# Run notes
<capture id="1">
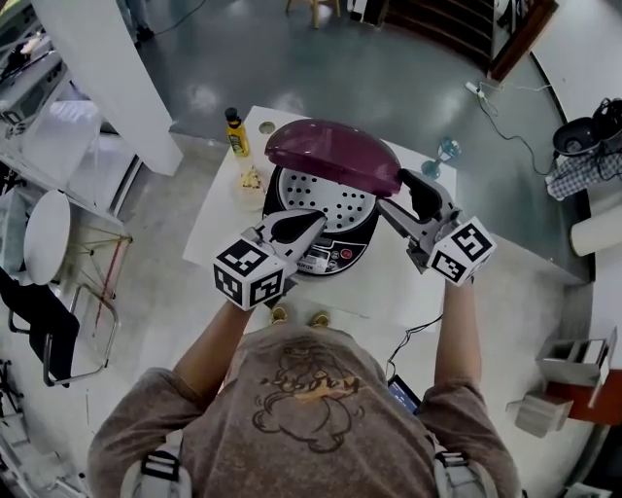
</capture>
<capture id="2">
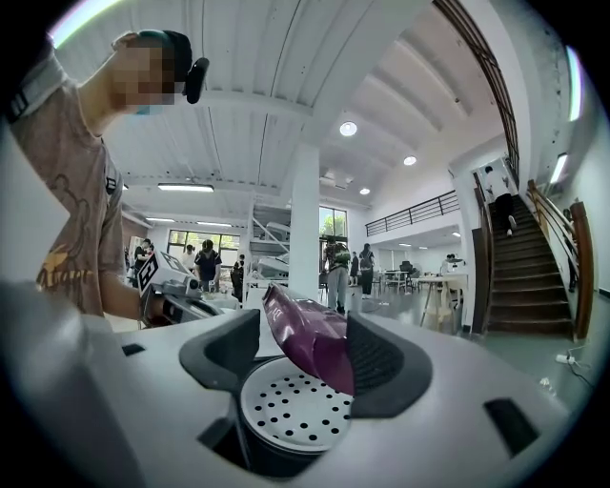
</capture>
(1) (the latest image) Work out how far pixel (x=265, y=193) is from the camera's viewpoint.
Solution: I'd say 3.08 metres.
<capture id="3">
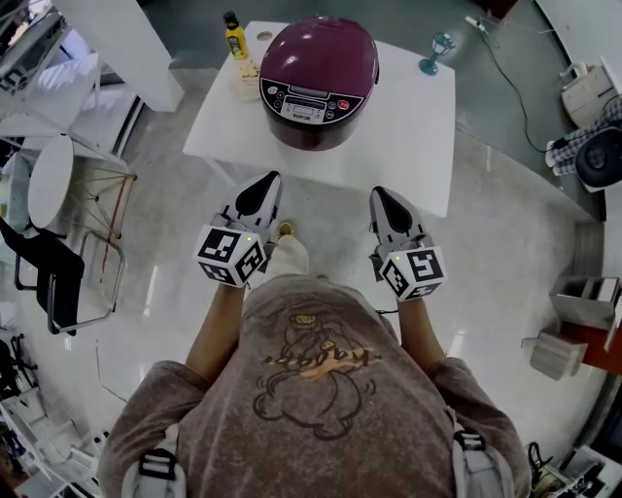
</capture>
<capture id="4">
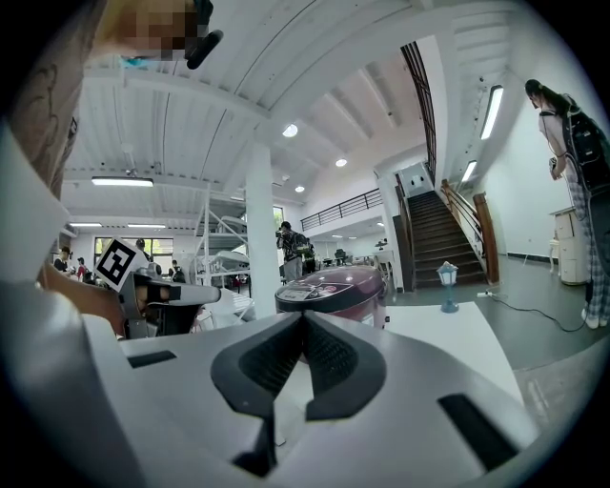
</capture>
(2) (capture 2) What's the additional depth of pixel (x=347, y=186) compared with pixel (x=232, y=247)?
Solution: by 1.03 metres
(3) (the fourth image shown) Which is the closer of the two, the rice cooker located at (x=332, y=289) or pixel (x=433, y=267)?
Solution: The nearer one is the rice cooker located at (x=332, y=289).
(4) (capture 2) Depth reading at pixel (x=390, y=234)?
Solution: It's about 6.66 metres away.
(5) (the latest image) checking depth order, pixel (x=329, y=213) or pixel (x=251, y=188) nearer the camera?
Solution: Pixel (x=251, y=188) is closer to the camera.
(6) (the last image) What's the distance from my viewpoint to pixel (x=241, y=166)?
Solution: Somewhere near 2.02 metres.
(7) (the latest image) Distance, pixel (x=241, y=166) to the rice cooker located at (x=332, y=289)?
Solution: 2.40 metres or so.
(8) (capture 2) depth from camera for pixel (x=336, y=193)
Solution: Close to 7.72 metres.
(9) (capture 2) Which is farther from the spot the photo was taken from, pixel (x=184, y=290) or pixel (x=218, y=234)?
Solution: I think pixel (x=218, y=234).
